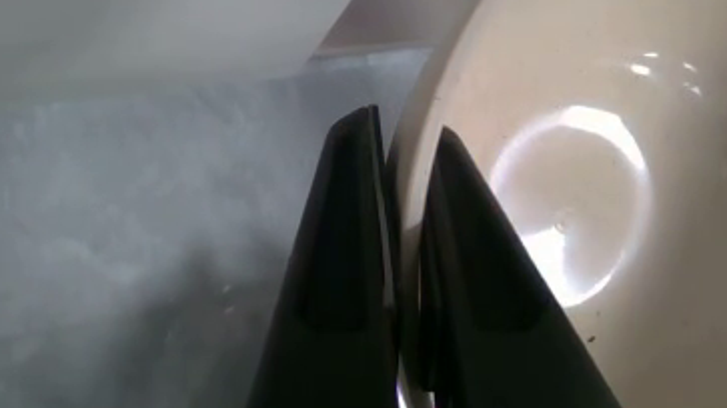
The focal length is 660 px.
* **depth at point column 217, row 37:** 0.504 meters
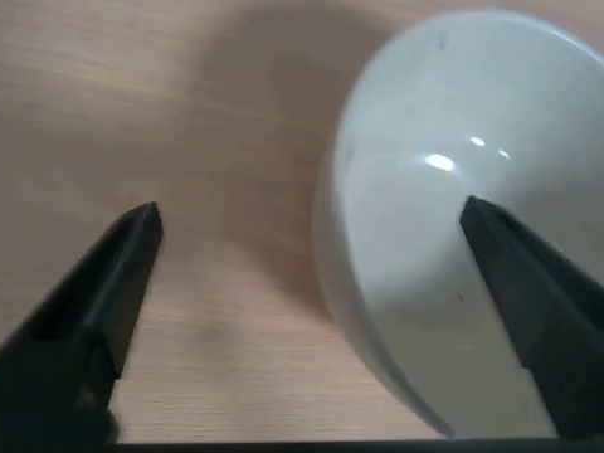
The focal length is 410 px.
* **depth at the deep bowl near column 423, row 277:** 0.167 meters
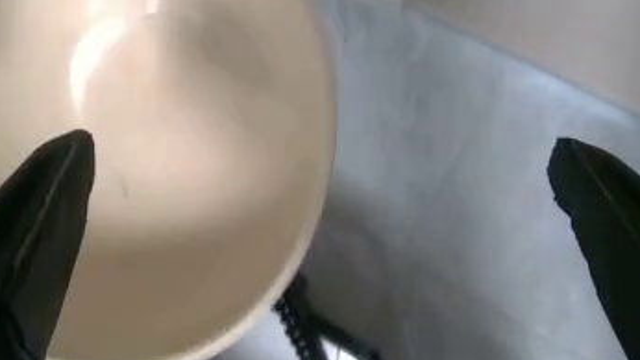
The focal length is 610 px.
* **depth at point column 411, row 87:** 0.750 meters
